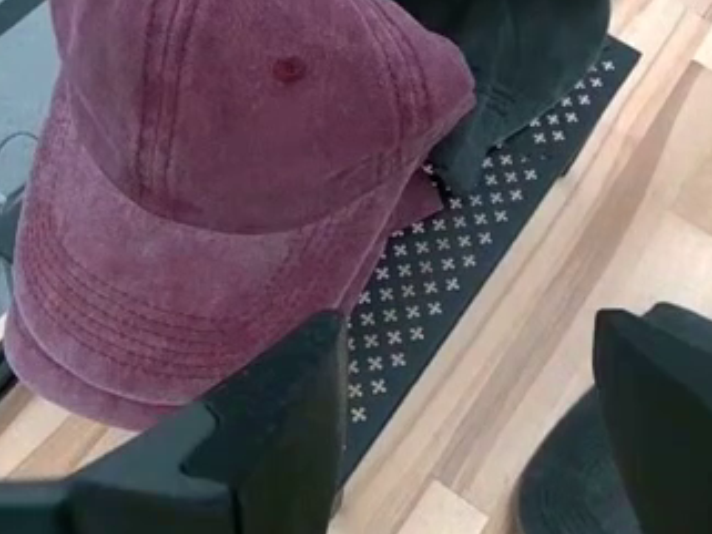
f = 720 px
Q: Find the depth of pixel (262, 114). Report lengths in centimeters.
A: 21.0 cm.
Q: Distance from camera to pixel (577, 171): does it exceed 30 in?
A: No.
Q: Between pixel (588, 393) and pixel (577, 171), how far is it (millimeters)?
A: 177 mm.
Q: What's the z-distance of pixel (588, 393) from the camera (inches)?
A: 19.0 in.
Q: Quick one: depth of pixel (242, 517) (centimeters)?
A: 6.3 cm.
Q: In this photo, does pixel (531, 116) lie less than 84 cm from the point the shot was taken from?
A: Yes.
